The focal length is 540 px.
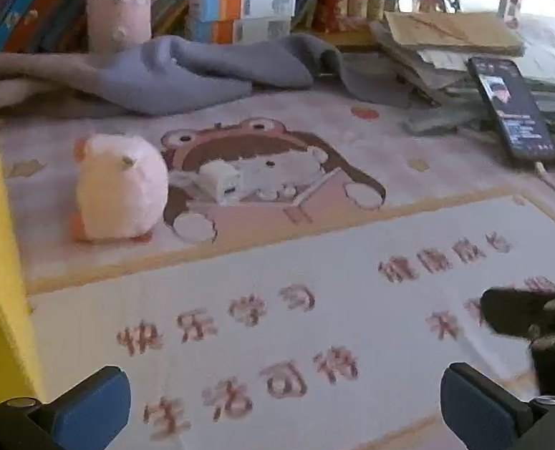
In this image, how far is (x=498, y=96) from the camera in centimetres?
60.6

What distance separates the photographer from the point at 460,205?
0.50 m

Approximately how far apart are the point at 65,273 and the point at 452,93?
1.724 feet

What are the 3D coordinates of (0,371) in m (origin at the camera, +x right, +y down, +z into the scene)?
(-0.115, 0.060, 0.194)

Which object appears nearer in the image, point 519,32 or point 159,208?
point 159,208

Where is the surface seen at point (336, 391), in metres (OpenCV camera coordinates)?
(0.035, 0.100, 0.310)

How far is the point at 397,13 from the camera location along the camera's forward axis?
0.79 meters

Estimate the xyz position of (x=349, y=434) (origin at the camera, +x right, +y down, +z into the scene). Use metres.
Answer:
(0.041, 0.118, 0.284)

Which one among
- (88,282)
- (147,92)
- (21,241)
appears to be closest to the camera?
(88,282)

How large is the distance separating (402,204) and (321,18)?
46.9 centimetres

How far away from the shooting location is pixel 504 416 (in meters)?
0.10

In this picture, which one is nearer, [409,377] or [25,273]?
[409,377]

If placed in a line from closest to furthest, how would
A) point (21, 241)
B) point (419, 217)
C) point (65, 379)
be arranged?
1. point (65, 379)
2. point (21, 241)
3. point (419, 217)

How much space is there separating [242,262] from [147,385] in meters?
0.13

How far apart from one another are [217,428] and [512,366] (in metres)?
0.20

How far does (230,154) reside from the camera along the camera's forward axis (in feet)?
1.78

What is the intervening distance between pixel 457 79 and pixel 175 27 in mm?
401

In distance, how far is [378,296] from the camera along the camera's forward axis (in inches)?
15.06

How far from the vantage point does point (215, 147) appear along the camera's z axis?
55.8cm

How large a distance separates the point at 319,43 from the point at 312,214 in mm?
335

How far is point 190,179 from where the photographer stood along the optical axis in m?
0.50

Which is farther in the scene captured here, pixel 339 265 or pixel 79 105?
pixel 79 105

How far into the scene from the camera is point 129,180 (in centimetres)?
37.6
